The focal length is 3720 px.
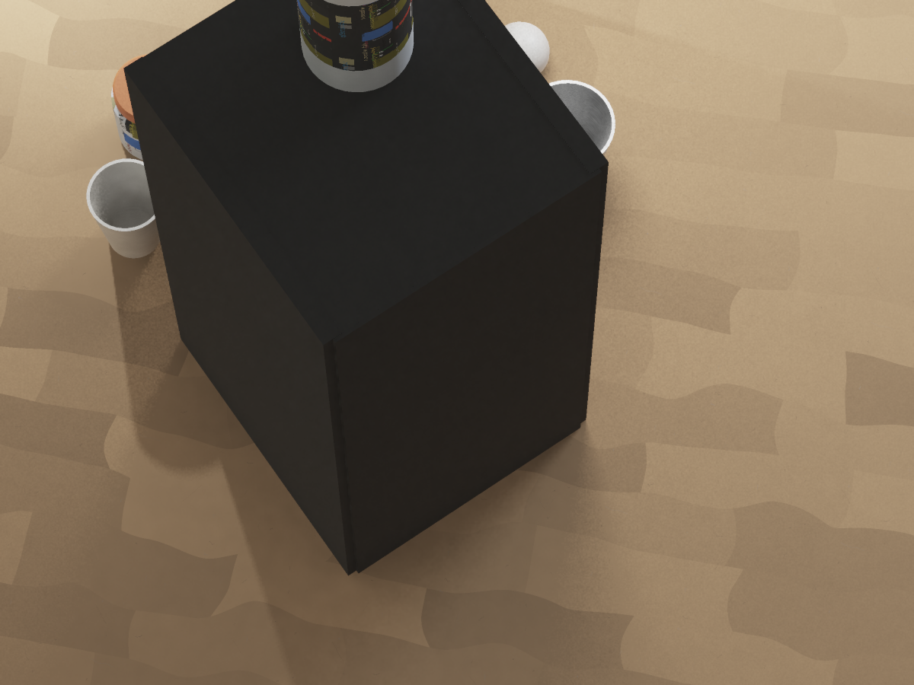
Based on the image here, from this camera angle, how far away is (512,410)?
3.258m

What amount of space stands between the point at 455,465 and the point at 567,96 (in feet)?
1.315

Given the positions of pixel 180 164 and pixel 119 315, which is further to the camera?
pixel 119 315

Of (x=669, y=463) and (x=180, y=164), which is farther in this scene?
(x=669, y=463)

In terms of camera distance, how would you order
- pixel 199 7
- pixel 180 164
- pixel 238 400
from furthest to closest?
pixel 199 7 > pixel 238 400 > pixel 180 164

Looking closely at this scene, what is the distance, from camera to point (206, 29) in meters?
2.910

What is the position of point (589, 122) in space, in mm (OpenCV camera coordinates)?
(124, -208, 3502)

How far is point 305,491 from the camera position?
332.7 centimetres

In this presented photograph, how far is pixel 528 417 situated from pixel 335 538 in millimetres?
205

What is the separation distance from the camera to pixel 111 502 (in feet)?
11.201

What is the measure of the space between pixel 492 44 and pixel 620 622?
27.01 inches

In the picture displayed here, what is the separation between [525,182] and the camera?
2.864 metres

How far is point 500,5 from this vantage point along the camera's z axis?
3587mm

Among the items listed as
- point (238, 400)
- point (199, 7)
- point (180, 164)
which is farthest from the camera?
point (199, 7)

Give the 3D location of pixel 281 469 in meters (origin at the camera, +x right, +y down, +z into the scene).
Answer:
(-0.160, 0.116, 3.380)

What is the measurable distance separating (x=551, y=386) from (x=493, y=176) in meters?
0.437

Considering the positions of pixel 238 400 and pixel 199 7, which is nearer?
pixel 238 400

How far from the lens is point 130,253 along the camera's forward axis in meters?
3.482

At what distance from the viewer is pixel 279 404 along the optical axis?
10.397ft

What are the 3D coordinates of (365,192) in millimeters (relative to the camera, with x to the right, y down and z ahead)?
(-70, -115, 2862)

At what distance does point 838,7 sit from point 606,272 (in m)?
0.356

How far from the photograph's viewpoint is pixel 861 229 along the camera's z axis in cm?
350.5

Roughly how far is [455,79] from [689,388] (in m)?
0.646
